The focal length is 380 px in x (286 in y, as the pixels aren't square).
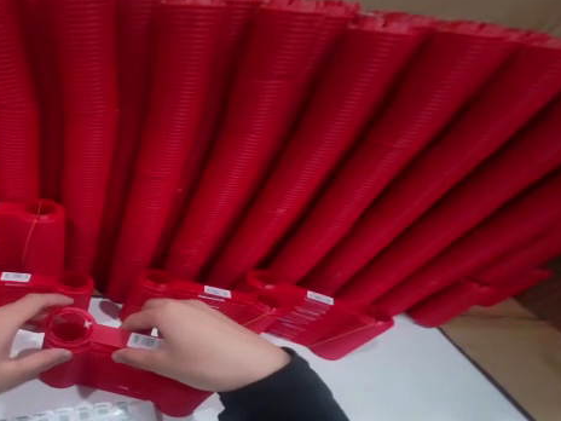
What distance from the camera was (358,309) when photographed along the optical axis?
420 mm

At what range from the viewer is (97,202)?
1.062 ft

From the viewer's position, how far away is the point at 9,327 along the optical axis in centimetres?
18.5

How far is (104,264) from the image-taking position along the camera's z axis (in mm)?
384

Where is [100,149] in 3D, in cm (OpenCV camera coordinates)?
(-13.1, -6.9, 29.8)

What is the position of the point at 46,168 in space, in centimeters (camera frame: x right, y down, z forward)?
(-18.0, -5.7, 29.7)

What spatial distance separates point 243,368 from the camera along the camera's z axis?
0.648 feet

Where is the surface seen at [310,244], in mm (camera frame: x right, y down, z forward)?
(30, 45, 437)

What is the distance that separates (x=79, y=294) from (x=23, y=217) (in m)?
0.100

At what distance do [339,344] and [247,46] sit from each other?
1.172ft

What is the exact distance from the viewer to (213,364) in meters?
0.199

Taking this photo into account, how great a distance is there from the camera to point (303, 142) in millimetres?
361

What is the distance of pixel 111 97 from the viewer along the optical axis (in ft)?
0.927

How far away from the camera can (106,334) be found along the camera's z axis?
0.799ft

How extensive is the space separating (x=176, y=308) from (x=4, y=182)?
194mm
